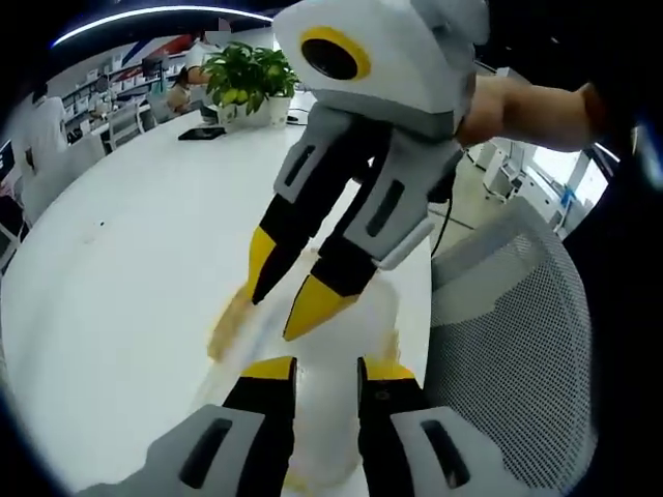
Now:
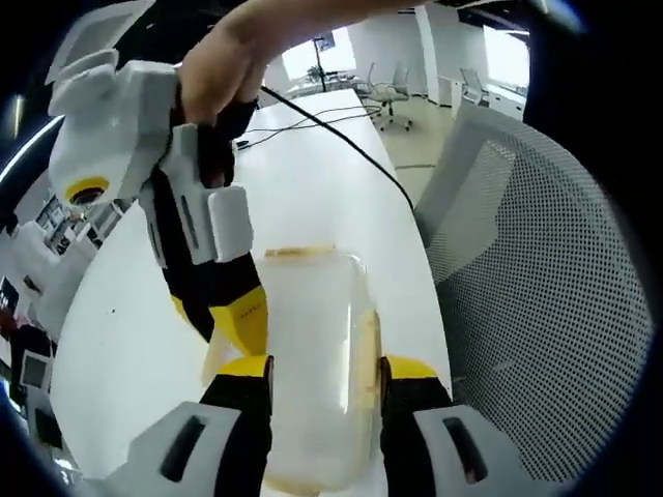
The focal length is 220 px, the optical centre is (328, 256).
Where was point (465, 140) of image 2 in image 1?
[504, 226]
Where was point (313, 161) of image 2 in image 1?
hidden
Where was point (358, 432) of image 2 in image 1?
[336, 430]
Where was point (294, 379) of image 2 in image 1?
hidden
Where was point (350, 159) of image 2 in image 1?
hidden
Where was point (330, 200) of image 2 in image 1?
hidden
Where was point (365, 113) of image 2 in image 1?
hidden
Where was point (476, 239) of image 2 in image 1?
[475, 305]
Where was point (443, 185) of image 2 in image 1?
[468, 251]
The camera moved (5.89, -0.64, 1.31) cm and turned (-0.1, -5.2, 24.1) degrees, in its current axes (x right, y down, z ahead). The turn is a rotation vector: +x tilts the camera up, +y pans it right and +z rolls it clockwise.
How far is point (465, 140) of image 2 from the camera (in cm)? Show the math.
Match in image 1: (504, 226)
Lens distortion: too large to triangulate
Depth by eye ≈ 17.4 cm
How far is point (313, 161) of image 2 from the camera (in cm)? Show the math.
Match in image 1: hidden, so can't triangulate
Depth by eye ≈ 45.5 cm
